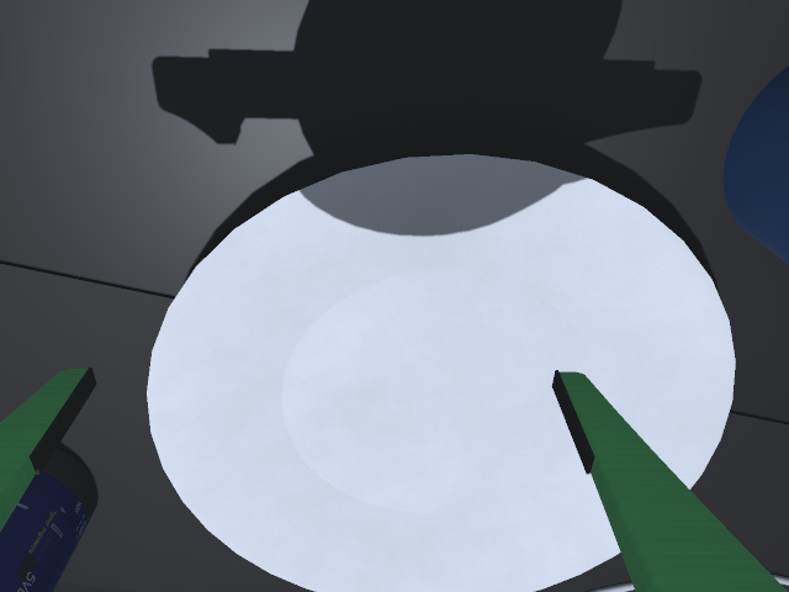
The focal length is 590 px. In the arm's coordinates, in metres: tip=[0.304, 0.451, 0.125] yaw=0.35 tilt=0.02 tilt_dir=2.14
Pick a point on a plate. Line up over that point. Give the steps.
Plate: pixel (432, 374)
Going straight down, the gripper lands at: (346, 216)
Gap right in the picture ≈ 0.037 m
Gap up in the picture ≈ -0.082 m
Picture right, in the arm's axes = (cos(yaw), sin(yaw)) = (cos(0.35), sin(0.35)) = (0.939, 0.343)
Picture up, in the arm's axes = (-sin(yaw), cos(yaw)) = (-0.343, 0.939)
Move = gap right × picture right + gap up × picture up = 0.037 × (0.939, 0.343) + (-0.082) × (-0.343, 0.939) = (0.063, -0.064) m
Goal = tip + move = (0.304, 0.451) + (0.063, -0.064) = (0.367, 0.387) m
Length of the move = √(0.063² + (-0.064)²) = 0.090 m
Lined up already (within 0.02 m)? 0.090 ≥ 0.02, so no
